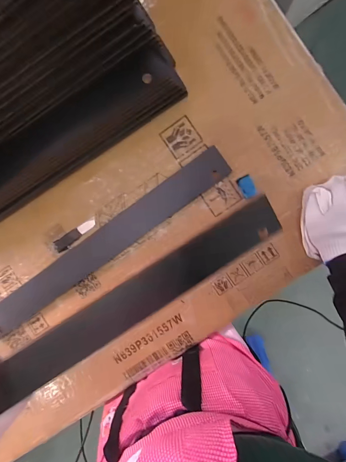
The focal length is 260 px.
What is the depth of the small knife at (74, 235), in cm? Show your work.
Edges: (54, 249), (95, 222)
Actual span parallel to the image plane ≈ 10.2 cm
Span in the image = √((95 - 54)² + (249 - 222)²) = 49 px
Depth = focal length · actual span / span in the image = 260 · 10.2 / 49 = 54.1 cm
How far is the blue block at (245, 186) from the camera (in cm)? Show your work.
Edges: (242, 177), (252, 197)
Actual span parallel to the image plane ≈ 4.3 cm
Span in the image = √((252 - 242)² + (197 - 177)²) = 22 px
Depth = focal length · actual span / span in the image = 260 · 4.3 / 22 = 50.8 cm
